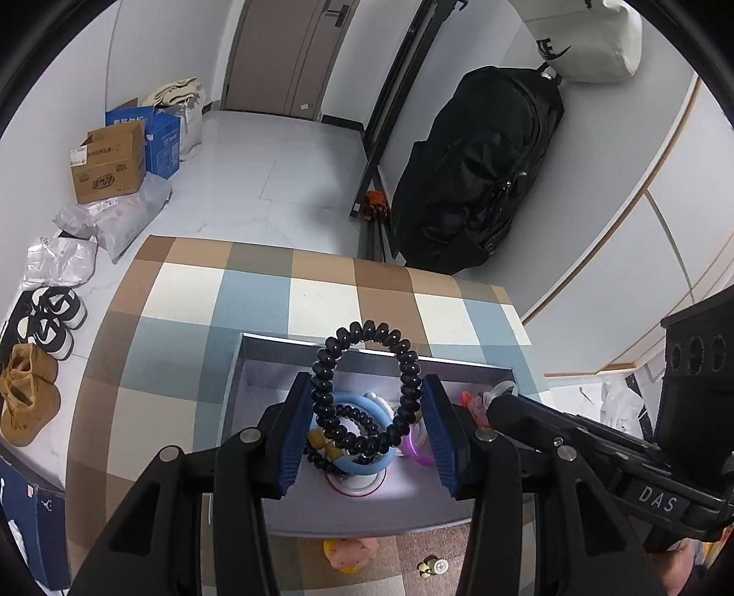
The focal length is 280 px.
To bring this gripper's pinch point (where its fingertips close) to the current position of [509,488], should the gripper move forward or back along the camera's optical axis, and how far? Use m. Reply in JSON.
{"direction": "back", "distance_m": 0.079}

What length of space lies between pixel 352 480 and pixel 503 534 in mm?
139

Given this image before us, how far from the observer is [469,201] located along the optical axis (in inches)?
16.41

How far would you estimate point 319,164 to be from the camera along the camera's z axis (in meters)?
1.394

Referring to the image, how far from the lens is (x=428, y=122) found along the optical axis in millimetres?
830

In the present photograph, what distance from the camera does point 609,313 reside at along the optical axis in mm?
485

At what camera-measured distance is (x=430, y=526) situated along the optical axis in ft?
0.332

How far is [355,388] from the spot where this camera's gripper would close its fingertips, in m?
0.057

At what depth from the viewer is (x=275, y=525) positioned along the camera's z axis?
0.126 metres

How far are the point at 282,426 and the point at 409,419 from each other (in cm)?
5.4

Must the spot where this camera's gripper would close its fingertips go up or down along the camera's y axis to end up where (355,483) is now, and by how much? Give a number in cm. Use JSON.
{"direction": "down", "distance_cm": 7.5}

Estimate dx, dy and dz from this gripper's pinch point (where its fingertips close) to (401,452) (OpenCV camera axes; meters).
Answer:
(0.025, 0.064, 0.051)

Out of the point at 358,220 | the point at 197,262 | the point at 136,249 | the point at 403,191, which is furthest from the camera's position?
the point at 358,220

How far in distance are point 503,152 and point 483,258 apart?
0.630 ft

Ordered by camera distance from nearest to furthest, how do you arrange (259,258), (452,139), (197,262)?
1. (197,262)
2. (259,258)
3. (452,139)

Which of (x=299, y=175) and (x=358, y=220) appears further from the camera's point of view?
(x=299, y=175)

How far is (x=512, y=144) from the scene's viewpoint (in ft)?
1.055

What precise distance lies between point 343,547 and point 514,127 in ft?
1.640

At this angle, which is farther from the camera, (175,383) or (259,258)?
(259,258)

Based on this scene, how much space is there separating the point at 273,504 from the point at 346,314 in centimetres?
16.7

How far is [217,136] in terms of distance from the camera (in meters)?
1.319

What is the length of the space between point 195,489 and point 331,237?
1015 millimetres

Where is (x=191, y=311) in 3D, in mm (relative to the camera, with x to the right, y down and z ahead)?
(-141, -1, 197)

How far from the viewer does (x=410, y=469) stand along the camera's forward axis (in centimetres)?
17.6

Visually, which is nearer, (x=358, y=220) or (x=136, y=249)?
(x=136, y=249)

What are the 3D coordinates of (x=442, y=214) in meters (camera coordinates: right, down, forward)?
(0.133, -0.171, 0.461)

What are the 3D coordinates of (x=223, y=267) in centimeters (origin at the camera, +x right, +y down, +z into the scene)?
(-13.2, -4.2, 23.6)
